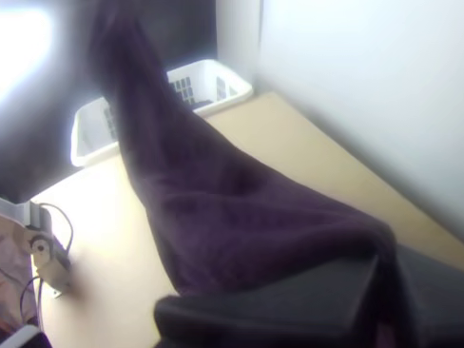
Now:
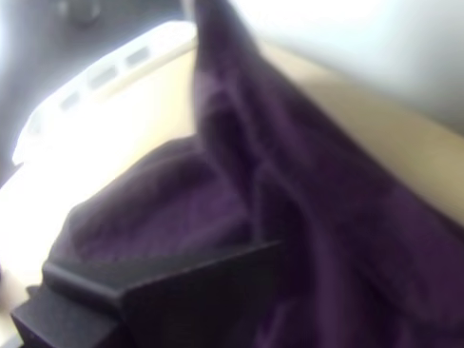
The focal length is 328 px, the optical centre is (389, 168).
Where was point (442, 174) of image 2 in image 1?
[423, 249]
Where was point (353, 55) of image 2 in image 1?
[372, 140]
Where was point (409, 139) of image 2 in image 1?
[406, 222]
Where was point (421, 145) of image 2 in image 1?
[413, 228]
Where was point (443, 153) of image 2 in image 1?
[426, 235]
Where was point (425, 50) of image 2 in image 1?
[426, 154]
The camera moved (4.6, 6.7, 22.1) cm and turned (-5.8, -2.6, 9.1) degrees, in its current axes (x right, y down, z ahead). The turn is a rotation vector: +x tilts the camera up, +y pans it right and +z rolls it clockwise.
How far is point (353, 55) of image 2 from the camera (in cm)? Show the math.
Same point in image 1: (372, 140)
Lens distortion: too large to triangulate
Estimated depth ≈ 60.0 cm
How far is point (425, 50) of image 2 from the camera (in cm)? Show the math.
Same point in image 1: (426, 154)
Lens distortion: too large to triangulate
Estimated depth ≈ 48.5 cm
